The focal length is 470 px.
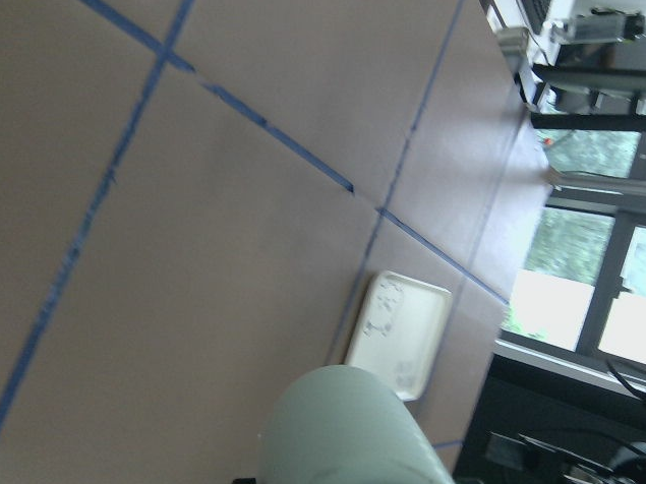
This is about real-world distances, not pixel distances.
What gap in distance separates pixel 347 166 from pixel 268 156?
13.3 centimetres

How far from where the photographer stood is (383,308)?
711 mm

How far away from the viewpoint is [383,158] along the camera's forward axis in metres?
0.643

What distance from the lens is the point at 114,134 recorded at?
0.367m

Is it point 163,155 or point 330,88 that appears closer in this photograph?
point 163,155

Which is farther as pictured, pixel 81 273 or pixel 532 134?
pixel 532 134

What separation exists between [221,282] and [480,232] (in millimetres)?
636

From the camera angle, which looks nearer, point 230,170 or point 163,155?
point 163,155

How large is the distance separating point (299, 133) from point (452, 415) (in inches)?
30.10

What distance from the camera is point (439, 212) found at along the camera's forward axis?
2.616ft

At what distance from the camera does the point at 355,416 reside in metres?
0.162

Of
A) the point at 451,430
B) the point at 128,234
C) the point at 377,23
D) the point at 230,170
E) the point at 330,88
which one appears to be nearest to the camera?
the point at 128,234

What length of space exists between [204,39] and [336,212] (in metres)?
0.255

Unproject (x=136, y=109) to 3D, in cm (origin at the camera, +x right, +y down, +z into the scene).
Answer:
(-14.8, -10.5, 37.6)

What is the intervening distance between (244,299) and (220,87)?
0.213m

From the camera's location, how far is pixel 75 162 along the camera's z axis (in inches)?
13.77

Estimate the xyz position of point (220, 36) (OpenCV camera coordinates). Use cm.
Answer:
(-9.1, -18.3, 42.1)

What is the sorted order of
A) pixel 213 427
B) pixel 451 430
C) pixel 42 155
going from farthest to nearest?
pixel 451 430 > pixel 213 427 > pixel 42 155

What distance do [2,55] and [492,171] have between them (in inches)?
33.05

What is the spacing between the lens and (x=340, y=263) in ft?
2.015

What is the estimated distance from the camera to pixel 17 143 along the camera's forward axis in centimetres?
31.9

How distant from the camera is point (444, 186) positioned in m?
0.791

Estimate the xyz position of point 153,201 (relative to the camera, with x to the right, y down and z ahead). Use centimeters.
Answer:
(-14.4, -3.4, 40.1)
